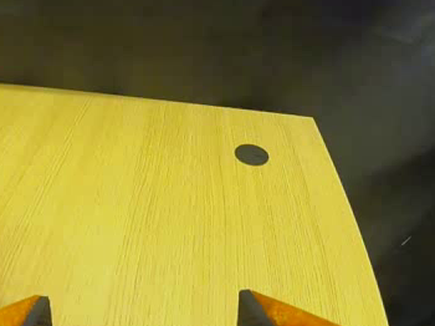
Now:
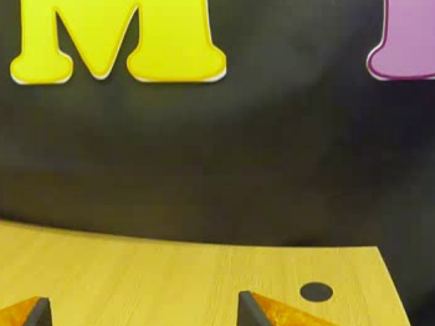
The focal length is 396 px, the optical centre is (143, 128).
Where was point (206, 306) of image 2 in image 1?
[137, 162]
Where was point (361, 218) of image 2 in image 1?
[299, 81]
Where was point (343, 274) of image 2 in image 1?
[279, 141]
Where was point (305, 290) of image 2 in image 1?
[239, 152]
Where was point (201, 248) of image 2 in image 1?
[132, 104]
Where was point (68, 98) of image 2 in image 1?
out of view
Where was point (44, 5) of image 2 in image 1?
out of view
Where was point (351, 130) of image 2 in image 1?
out of view
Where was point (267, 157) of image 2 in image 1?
[205, 7]
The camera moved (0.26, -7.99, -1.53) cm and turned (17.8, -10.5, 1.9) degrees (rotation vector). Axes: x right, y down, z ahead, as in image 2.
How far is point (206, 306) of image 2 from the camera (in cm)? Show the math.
Match in image 1: (137, 162)
Lens distortion: too large to triangulate
Depth ≈ 53.0 cm
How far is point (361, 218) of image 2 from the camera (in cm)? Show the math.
Match in image 1: (299, 81)
Lens distortion: too large to triangulate
Depth ≈ 58.2 cm
